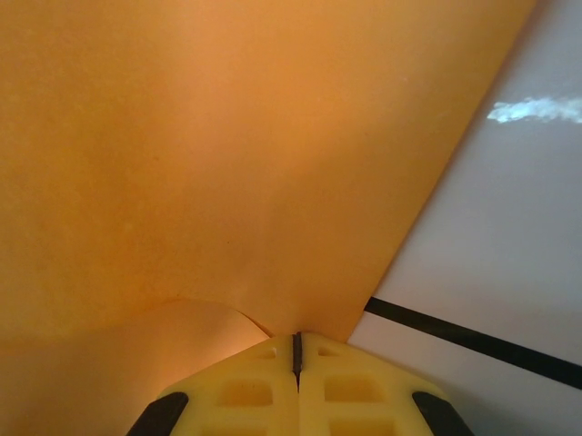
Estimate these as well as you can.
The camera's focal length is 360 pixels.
**Question:** The orange paper sheet at (243, 154): how far in front of the fingers, along the direction the hand points in cm?
**Answer:** 0.6 cm

**Question:** Give the two-axis move, ignoring depth, that centers the gripper on the orange paper sheet at (243, 154). (Unit: cm)
**Answer:** Left: 1.2 cm, then up: 5.1 cm

